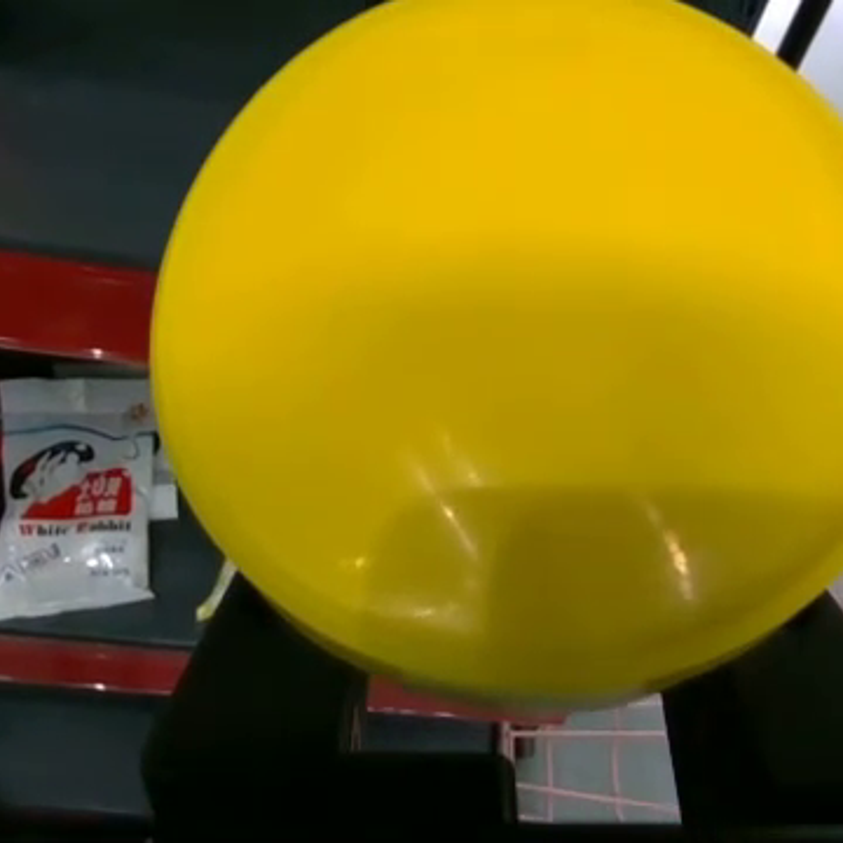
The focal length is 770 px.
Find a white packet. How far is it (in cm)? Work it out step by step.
Pixel: (69, 563)
Endpoints: (63, 382), (63, 612)
Size in pixels = 612 − 382 = 230 px
Physical size ≈ 21.1 cm
Distance = focal length × physical size ÷ size in pixels = 770 × 21.1 ÷ 230 = 70.6 cm
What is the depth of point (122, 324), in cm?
31.8
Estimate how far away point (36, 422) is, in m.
0.692
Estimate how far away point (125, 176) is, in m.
0.352
